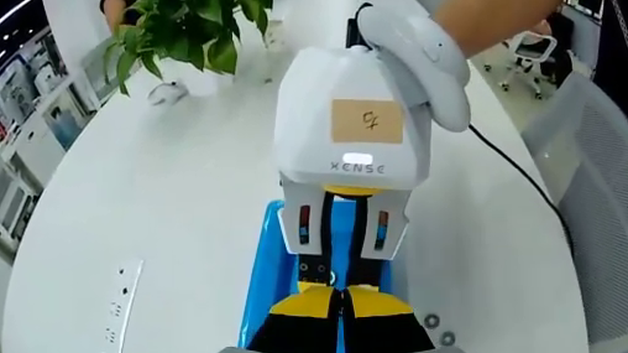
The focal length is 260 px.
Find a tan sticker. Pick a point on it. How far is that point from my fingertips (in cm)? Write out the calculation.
Where the fingertips would meet: pixel (346, 293), depth ≈ 11.6 cm
Tan sticker: pixel (360, 122), depth ≈ 9.2 cm
Forward = object depth − fingertip depth = 9.2 − 11.6 = -2.4 cm
Right of the fingertips ≈ 0.4 cm
Down from the fingertips ≈ -7.6 cm
Straight-line distance = √(forward² + right² + down²) = √((-2.4)² + 0.4² + (-7.6)²) = 8.0 cm
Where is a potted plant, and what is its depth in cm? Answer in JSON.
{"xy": [187, 25], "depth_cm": 34.3}
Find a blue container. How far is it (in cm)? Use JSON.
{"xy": [275, 273], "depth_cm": 24.7}
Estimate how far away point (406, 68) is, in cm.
9.5
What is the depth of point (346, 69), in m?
0.095
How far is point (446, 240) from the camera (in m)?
0.270
